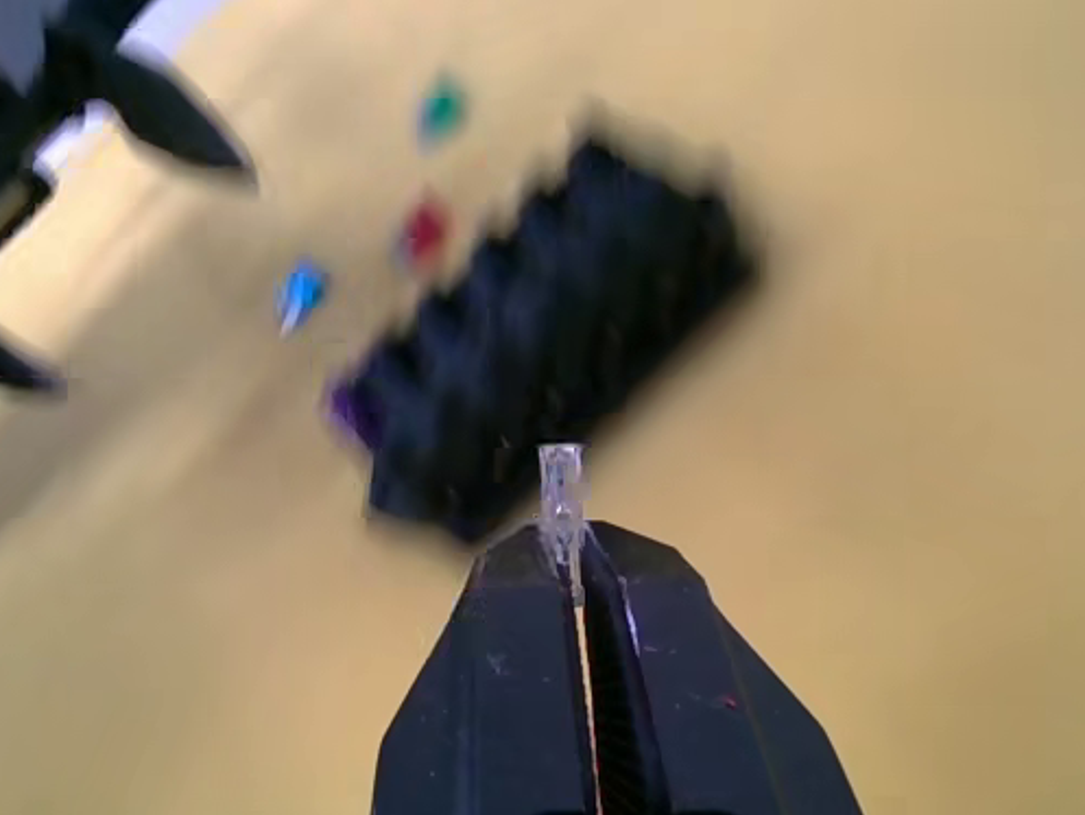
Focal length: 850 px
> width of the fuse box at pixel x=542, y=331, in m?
0.051
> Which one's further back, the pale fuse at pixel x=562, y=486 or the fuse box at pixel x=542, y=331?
fuse box
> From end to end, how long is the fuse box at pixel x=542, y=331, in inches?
4.2
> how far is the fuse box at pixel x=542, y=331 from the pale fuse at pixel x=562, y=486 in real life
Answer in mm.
102
